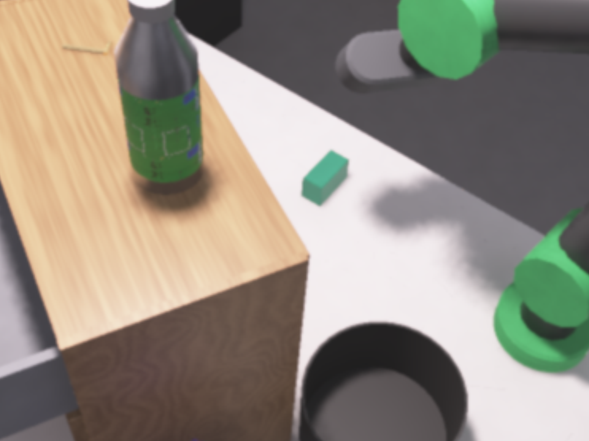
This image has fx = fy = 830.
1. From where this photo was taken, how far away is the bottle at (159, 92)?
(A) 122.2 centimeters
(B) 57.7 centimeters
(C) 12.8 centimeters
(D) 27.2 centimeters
B
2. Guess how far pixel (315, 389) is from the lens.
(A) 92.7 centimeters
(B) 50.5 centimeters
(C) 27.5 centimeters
A
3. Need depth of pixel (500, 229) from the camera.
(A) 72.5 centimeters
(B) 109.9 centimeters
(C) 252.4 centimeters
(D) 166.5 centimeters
B
